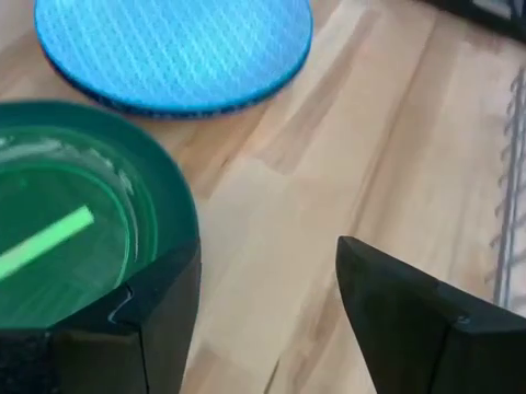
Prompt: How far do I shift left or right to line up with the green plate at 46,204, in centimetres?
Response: About 13.6 centimetres left, I think.

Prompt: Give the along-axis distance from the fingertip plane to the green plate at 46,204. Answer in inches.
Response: About 4.4 inches.

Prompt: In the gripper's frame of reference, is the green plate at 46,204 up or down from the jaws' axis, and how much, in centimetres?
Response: Shift 2.8 centimetres down.

